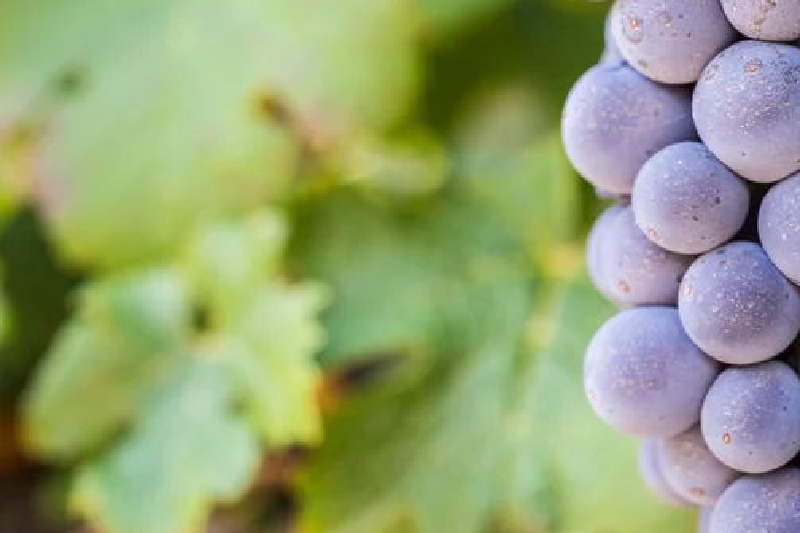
| depth at the green grape leaf at (261, 323) | 257mm |
| range to the purple grape at (764, 110) | 163mm |
